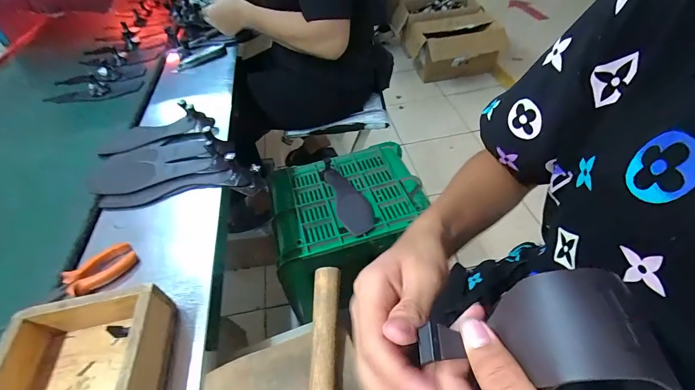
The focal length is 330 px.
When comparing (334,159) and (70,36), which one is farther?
(70,36)

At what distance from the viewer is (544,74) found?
0.295 m

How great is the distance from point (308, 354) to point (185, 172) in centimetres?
39.2

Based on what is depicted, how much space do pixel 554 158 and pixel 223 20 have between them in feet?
2.607

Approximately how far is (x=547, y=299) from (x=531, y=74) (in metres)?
0.248

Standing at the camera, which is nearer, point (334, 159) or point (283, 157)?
point (334, 159)

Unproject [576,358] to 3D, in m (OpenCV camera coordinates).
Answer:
(0.096, 0.069, 0.137)

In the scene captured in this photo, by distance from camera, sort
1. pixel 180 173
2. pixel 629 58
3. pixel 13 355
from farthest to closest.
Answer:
pixel 180 173, pixel 13 355, pixel 629 58

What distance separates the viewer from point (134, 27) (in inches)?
44.84

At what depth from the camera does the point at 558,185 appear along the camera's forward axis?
0.999 ft

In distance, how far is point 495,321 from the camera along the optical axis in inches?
7.15

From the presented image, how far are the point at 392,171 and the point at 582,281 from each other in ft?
2.393

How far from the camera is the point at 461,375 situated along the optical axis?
6.92 inches

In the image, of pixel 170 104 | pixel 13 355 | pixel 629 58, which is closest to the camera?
pixel 629 58

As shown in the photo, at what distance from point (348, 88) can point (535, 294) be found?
1.165m

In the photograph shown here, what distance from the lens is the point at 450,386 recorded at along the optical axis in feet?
0.561

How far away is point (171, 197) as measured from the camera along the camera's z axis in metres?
0.539

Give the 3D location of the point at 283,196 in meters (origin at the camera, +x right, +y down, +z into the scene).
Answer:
(-0.161, 0.003, 0.816)

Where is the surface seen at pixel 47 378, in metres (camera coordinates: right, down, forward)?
(-0.332, 0.202, 0.355)

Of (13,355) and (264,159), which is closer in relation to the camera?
(13,355)

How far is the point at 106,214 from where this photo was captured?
0.532 meters

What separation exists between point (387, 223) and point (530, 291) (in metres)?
0.568

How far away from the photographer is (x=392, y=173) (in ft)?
2.839
